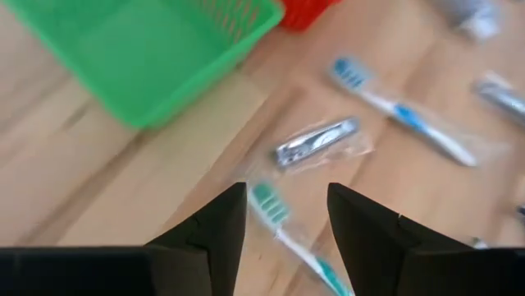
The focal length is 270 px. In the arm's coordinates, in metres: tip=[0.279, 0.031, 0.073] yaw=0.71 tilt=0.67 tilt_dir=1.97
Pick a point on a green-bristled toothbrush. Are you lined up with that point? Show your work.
Green-bristled toothbrush: pixel (269, 204)
Going straight down, the gripper lands at: (252, 210)
Offset right in the picture ≈ 0.013 m
Offset up in the picture ≈ 0.005 m
Picture right, in the arm's axes = (cos(yaw), sin(yaw)) = (cos(0.71), sin(0.71)) = (0.758, 0.652)
Picture up, in the arm's axes = (-sin(yaw), cos(yaw)) = (-0.652, 0.758)
Move = offset right × picture right + offset up × picture up = 0.013 × (0.758, 0.652) + 0.005 × (-0.652, 0.758) = (0.007, 0.012) m
New position = tip + move = (0.279, 0.031) + (0.007, 0.012) = (0.286, 0.043) m
Length of the move = √(0.007² + 0.012²) = 0.014 m
Lined up (within 0.02 m)? 0.014 < 0.02, so yes
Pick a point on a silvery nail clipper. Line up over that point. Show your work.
Silvery nail clipper: pixel (316, 141)
Going straight down, the gripper lands at: (252, 210)
Offset right in the picture ≈ 0.049 m
Offset up in the picture ≈ 0.052 m
Picture right, in the arm's axes = (cos(yaw), sin(yaw)) = (cos(0.71), sin(0.71)) = (0.758, 0.652)
Picture up, in the arm's axes = (-sin(yaw), cos(yaw)) = (-0.652, 0.758)
Move = offset right × picture right + offset up × picture up = 0.049 × (0.758, 0.652) + 0.052 × (-0.652, 0.758) = (0.003, 0.071) m
New position = tip + move = (0.279, 0.031) + (0.003, 0.071) = (0.282, 0.102) m
Length of the move = √(0.003² + 0.071²) = 0.071 m
Lined up already (within 0.02 m)? 0.071 ≥ 0.02, so no
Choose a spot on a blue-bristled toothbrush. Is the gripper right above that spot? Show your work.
Blue-bristled toothbrush: pixel (403, 111)
Going straight down, the gripper lands at: (252, 210)
Offset right in the picture ≈ 0.128 m
Offset up in the picture ≈ 0.083 m
Picture right, in the arm's axes = (cos(yaw), sin(yaw)) = (cos(0.71), sin(0.71)) = (0.758, 0.652)
Picture up, in the arm's axes = (-sin(yaw), cos(yaw)) = (-0.652, 0.758)
Move = offset right × picture right + offset up × picture up = 0.128 × (0.758, 0.652) + 0.083 × (-0.652, 0.758) = (0.043, 0.146) m
New position = tip + move = (0.279, 0.031) + (0.043, 0.146) = (0.322, 0.177) m
Length of the move = √(0.043² + 0.146²) = 0.152 m
Lined up (within 0.02 m)? 0.152 ≥ 0.02, so no
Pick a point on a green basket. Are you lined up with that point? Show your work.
Green basket: pixel (156, 57)
Going straight down, the gripper lands at: (252, 210)
Offset right in the picture ≈ -0.073 m
Offset up in the picture ≈ 0.105 m
Picture right, in the arm's axes = (cos(yaw), sin(yaw)) = (cos(0.71), sin(0.71)) = (0.758, 0.652)
Picture up, in the arm's axes = (-sin(yaw), cos(yaw)) = (-0.652, 0.758)
Move = offset right × picture right + offset up × picture up = -0.073 × (0.758, 0.652) + 0.105 × (-0.652, 0.758) = (-0.124, 0.032) m
New position = tip + move = (0.279, 0.031) + (-0.124, 0.032) = (0.155, 0.063) m
Length of the move = √((-0.124)² + 0.032²) = 0.128 m
Lined up (within 0.02 m)? 0.128 ≥ 0.02, so no
